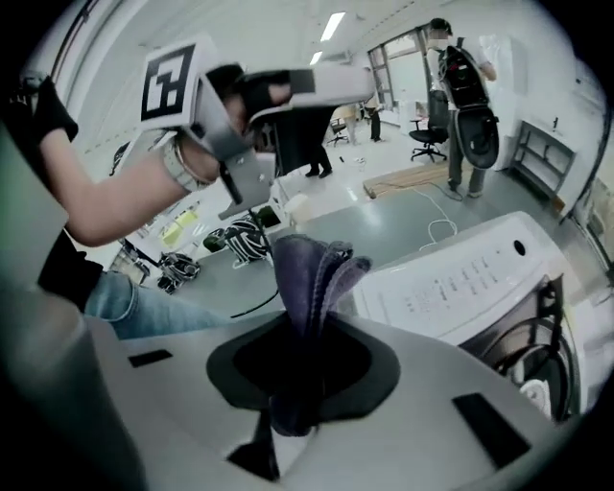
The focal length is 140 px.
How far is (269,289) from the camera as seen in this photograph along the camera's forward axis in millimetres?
1118

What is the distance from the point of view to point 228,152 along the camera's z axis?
10.9 cm

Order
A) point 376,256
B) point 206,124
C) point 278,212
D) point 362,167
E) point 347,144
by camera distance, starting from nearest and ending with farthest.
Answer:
point 206,124
point 376,256
point 278,212
point 362,167
point 347,144

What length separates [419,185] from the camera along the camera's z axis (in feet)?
4.144

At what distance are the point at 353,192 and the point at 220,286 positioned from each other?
2.049 meters

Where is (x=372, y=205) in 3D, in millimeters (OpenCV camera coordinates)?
(625, -337, 1303)

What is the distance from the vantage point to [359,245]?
3.597ft

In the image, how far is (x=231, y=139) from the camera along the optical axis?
106 millimetres

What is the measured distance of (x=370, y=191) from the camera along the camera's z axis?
169.2 cm

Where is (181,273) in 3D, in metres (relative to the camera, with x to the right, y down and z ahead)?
(-1.566, 0.411, 1.463)

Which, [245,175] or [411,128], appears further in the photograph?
[411,128]

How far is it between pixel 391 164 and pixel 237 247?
2.595 m

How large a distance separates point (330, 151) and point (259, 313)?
377.0 cm

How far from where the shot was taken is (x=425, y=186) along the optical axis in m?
1.212

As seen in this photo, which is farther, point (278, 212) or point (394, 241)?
point (278, 212)

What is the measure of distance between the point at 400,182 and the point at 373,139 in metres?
2.348

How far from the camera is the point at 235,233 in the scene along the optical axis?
3.660 ft
